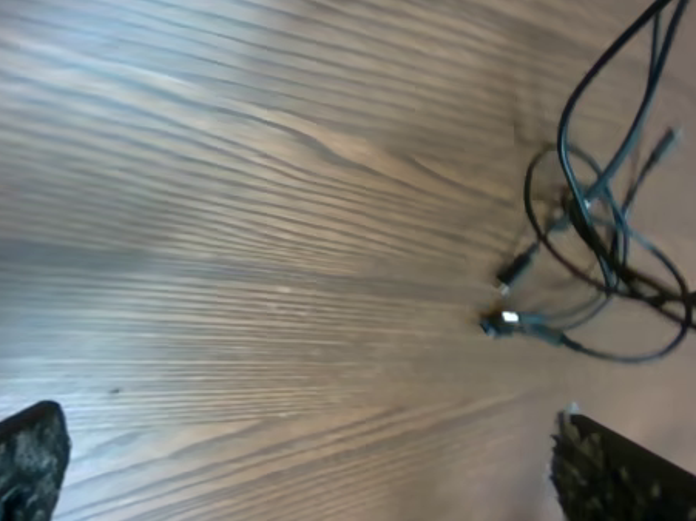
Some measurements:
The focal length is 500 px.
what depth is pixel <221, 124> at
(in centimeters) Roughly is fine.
21 centimeters

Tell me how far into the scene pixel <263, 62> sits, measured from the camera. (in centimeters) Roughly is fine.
21 centimeters

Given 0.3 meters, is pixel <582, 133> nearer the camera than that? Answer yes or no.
no

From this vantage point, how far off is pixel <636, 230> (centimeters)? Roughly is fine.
45 centimeters

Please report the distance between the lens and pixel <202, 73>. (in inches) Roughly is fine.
8 inches

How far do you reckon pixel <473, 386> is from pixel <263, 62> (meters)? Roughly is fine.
0.29 meters

